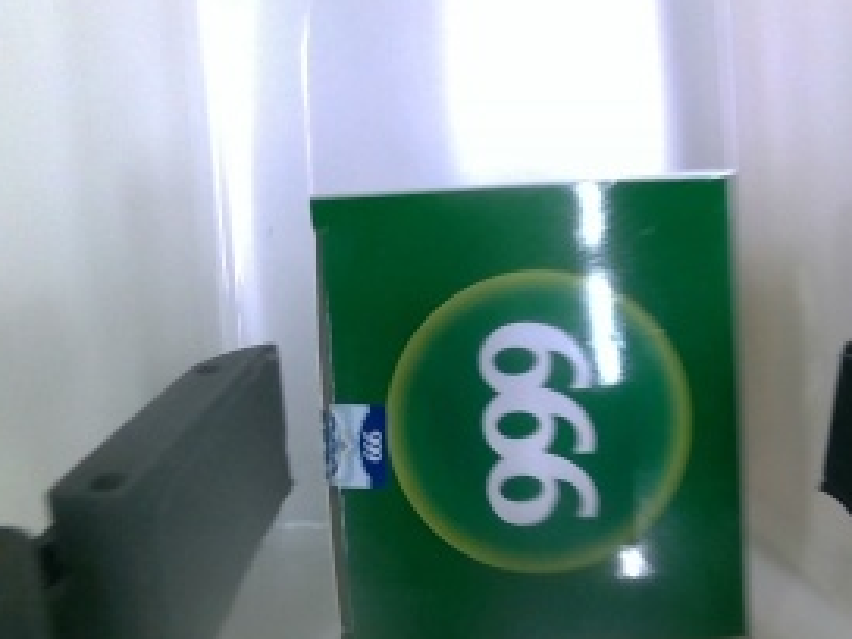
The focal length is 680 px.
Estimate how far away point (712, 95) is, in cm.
20.4
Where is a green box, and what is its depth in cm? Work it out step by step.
Location: (534, 383)
Opposite edges: (326, 430), (733, 407)
Size in pixels = √((733 − 326)² + (430 − 407)²) = 408 px
True size ≈ 7.5 cm
Distance = focal length × true size ÷ size in pixels = 680 × 7.5 ÷ 408 = 12.5 cm
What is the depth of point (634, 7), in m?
0.204
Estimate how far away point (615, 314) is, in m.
0.124
